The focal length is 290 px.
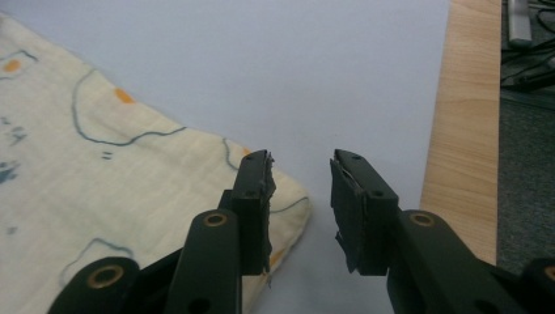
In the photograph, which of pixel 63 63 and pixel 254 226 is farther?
pixel 63 63

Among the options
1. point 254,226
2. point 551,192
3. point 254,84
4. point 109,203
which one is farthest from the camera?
point 551,192

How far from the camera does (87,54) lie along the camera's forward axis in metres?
0.199

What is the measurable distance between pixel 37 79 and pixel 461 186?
27.1 cm

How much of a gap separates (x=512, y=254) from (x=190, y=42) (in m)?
0.909

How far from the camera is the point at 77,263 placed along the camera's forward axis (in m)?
0.124

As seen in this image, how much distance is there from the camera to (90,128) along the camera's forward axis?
16.4 centimetres

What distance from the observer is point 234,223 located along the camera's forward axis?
6.9cm

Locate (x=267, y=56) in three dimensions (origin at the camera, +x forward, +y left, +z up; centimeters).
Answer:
(18.6, 0.6, 6.5)

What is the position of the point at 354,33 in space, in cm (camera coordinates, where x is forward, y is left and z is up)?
(19.4, -5.3, 8.5)

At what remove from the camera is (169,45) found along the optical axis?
19.9 centimetres

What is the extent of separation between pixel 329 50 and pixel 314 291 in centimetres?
14.5

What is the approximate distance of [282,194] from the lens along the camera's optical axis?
135 mm

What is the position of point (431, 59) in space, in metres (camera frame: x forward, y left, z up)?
(0.179, -0.097, 0.061)

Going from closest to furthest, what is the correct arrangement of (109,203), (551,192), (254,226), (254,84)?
(254,226), (109,203), (254,84), (551,192)

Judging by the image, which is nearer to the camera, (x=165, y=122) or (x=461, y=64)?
(x=165, y=122)

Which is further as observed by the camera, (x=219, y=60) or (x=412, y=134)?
(x=219, y=60)

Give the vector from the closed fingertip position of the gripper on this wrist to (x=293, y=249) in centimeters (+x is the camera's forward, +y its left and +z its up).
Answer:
(1.0, 0.2, -3.3)

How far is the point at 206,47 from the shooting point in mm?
194

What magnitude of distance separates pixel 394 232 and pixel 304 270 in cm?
5.9

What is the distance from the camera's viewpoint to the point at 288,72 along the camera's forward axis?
17.8cm

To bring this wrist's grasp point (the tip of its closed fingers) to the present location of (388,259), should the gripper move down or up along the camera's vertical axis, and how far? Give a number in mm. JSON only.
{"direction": "down", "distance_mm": 20}

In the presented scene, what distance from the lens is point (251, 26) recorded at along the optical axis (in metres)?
0.203

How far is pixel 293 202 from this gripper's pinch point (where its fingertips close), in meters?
0.025

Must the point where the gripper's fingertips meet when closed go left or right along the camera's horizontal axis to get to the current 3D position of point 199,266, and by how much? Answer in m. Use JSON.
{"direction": "left", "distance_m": 0.024}

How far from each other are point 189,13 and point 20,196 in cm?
16.2

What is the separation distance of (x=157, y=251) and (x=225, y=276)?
81 mm
